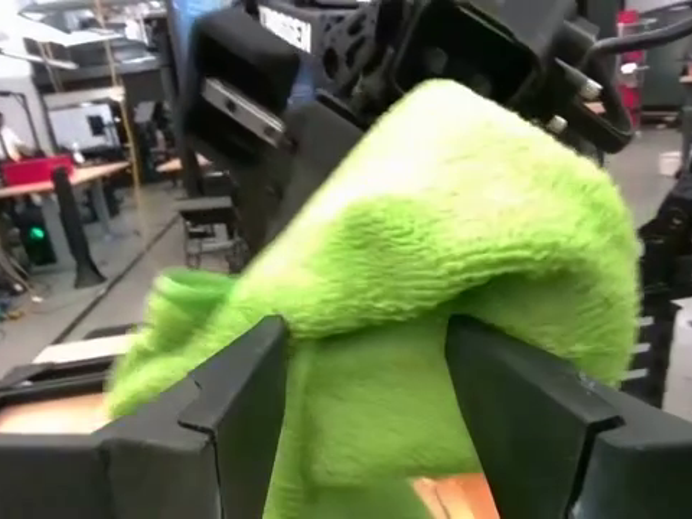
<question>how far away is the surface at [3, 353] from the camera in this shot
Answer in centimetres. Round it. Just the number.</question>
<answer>270</answer>
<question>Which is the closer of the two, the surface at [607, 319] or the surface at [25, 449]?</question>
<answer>surface at [25, 449]</answer>
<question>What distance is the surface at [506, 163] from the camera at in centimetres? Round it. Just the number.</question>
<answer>10</answer>
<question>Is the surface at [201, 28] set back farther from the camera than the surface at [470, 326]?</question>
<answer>Yep.</answer>
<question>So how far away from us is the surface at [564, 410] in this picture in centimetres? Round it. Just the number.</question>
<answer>6</answer>
